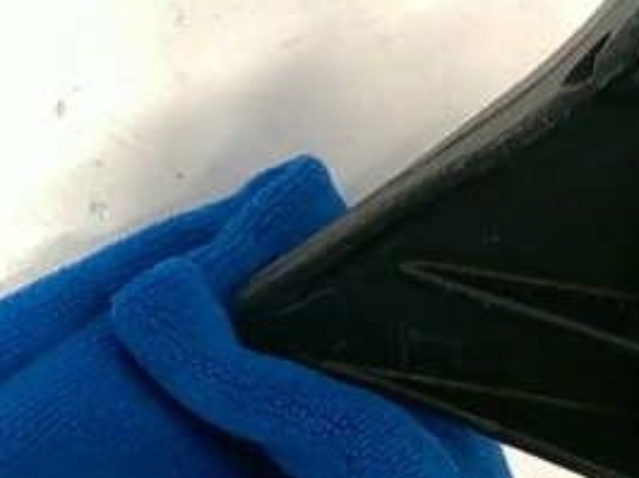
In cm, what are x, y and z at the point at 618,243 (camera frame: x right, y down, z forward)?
(4.1, 0.0, 12.6)

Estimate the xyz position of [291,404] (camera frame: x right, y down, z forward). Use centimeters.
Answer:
(-0.4, 2.7, 15.5)

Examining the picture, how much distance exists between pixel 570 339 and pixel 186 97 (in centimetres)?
9.6

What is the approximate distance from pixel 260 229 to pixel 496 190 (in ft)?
0.19

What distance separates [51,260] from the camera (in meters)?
0.18

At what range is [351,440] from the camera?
0.15m

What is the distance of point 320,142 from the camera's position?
0.21 m

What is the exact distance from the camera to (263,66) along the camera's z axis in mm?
205

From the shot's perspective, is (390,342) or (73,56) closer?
(390,342)

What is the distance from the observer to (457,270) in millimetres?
140

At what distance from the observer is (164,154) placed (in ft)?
0.63

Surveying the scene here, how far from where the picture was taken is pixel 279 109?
8.14 inches

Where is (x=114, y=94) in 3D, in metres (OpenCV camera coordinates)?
(-0.037, -0.026, 0.188)

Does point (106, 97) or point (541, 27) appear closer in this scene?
point (106, 97)

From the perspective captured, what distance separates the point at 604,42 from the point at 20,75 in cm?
10.7

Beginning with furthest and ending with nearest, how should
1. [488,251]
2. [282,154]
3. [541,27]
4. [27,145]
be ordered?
[541,27], [282,154], [27,145], [488,251]

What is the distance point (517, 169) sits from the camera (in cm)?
12.7

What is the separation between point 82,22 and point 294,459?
0.09 meters

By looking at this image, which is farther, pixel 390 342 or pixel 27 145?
pixel 27 145

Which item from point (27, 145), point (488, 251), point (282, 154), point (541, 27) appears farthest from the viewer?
point (541, 27)

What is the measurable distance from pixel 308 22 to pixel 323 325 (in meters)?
0.08

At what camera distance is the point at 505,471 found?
0.18m

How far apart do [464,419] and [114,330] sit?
62 mm
